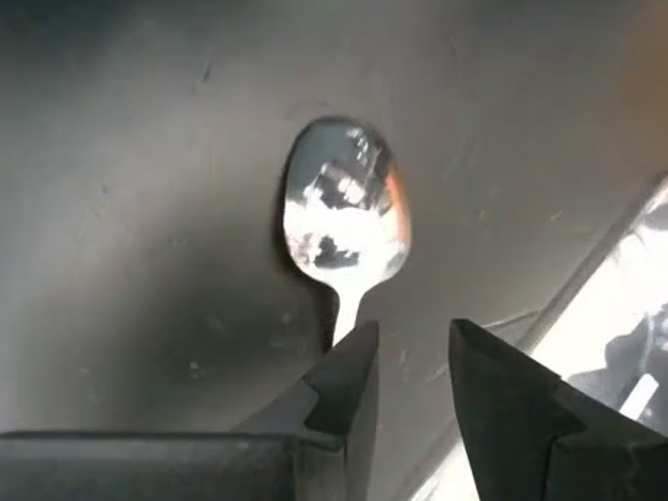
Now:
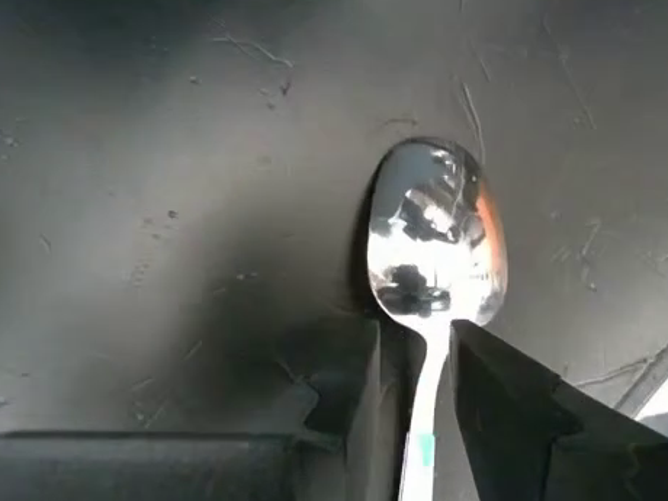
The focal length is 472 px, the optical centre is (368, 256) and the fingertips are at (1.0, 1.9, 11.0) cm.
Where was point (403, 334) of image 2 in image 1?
[321, 290]
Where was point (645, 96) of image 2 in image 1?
[532, 81]
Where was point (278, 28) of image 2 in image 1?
[195, 23]
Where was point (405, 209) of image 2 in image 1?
[321, 182]
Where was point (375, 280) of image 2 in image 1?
[292, 243]
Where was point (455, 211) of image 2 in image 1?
[366, 184]
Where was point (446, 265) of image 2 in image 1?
[358, 231]
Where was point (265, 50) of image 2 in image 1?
[183, 44]
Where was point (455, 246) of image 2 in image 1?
[366, 213]
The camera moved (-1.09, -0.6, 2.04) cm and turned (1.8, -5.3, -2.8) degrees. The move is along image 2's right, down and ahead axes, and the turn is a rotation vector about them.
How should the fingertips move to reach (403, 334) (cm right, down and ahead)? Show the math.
Same point in image 1: (321, 290)
Lens distortion: small
With the camera's turn undone = (321, 290) rotated by (-1.8, 5.3, 2.8) degrees = (363, 303)
Parallax in x = 363 - 403 = -40 px
Pixels from centre = 363 - 368 = -5 px
Depth = (focal length * move right - pixels from centre * move ahead) / parallax = (472 * (-1.09) - (-5) * 2.04) / (-40) = (-514.48 - (-10.2)) / (-40) = -504.28 / (-40) = 12.6 cm
Right of the camera = (x - centre x) * depth / focal length = (403 - 368) * 12.6 / 472 = 0.9 cm
Down from the camera = (y - centre y) * depth / focal length = (334 - 256) * 12.6 / 472 = 2.1 cm
From the fingertips = (right, down, depth) - fingertips = (0.9, 2.1, 12.6) - (1.0, 1.9, 11.0) = (-0.1, 0.2, 1.6) cm
Would closing now pinch that exact spot? maybe
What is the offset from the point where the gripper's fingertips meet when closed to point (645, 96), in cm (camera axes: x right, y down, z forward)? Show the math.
Same point in image 1: (532, 81)
Lens distortion: small
With the camera's turn undone = (532, 81) rotated by (-1.8, 5.3, 2.8) degrees = (589, 101)
Parallax in x = 589 - 645 = -56 px
Pixels from centre = 589 - 368 = 221 px
Depth = (focal length * move right - pixels from centre * move ahead) / parallax = (472 * (-1.09) - 221 * 2.04) / (-56) = (-514.48 - 450.84) / (-56) = -965.32 / (-56) = 17.2 cm
Right of the camera = (x - centre x) * depth / focal length = (645 - 368) * 17.2 / 472 = 10.1 cm
Down from the camera = (y - centre y) * depth / focal length = (96 - 256) * 17.2 / 472 = -5.8 cm
From the fingertips = (right, down, depth) - fingertips = (10.1, -5.8, 17.2) - (1.0, 1.9, 11.0) = (9.1, -7.7, 6.2) cm
Would closing now pinch that exact spot? no
